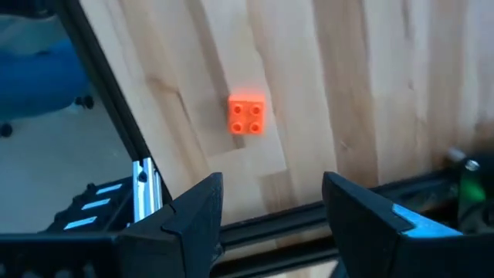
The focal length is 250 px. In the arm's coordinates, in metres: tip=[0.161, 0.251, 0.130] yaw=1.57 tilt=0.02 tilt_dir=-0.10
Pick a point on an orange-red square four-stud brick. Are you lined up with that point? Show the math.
Orange-red square four-stud brick: at (247, 116)
Spot straight below the gripper: (265, 109)
Error right in the image ≈ -0.016 m
Error up in the image ≈ -0.006 m
Image right, in the arm's axes = (cos(yaw), sin(yaw)) = (cos(1.57), sin(1.57)) = (0.001, 1.000)
Image up, in the arm's axes = (-sin(yaw), cos(yaw)) = (-1.000, 0.001)
Move = error right × image right + error up × image up = -0.016 × (0.001, 1.000) + (-0.006) × (-1.000, 0.001) = (0.006, -0.016) m
Goal = tip + move = (0.161, 0.251) + (0.006, -0.016) = (0.167, 0.235) m
Distance to move = √(0.006² + (-0.016)²) = 0.017 m
Lined up (within 0.02 m)? 0.017 < 0.02, so yes
